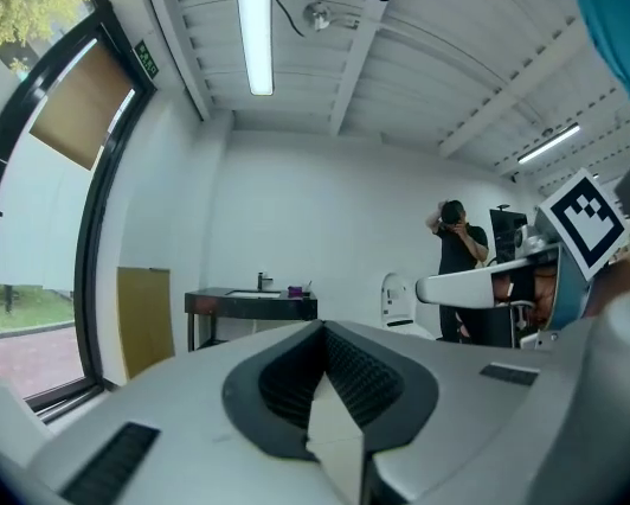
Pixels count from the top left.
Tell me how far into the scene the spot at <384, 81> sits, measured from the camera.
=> 133.0 cm
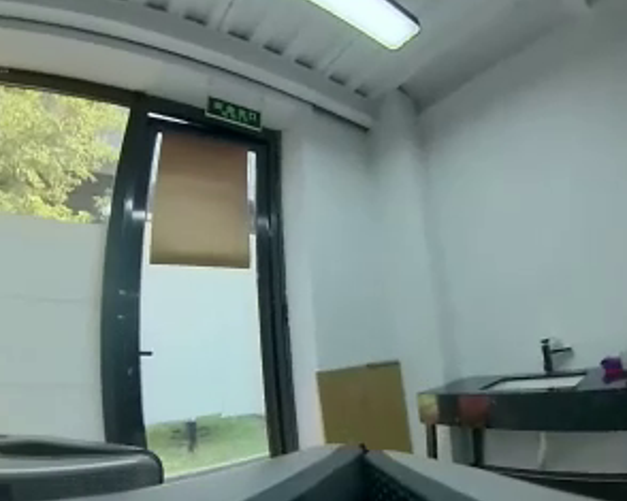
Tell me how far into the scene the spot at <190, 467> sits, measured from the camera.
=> 144.9 cm
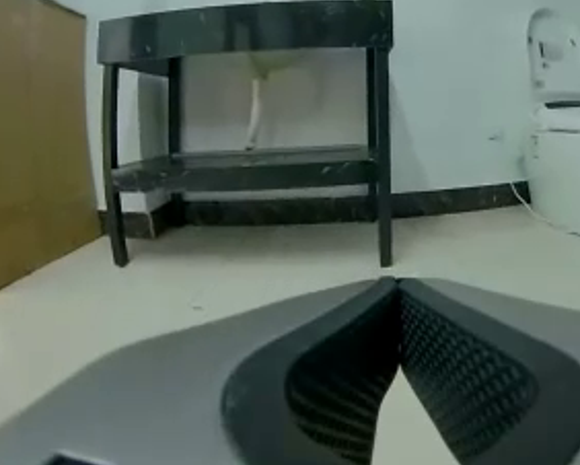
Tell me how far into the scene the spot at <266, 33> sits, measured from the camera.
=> 82.6 cm
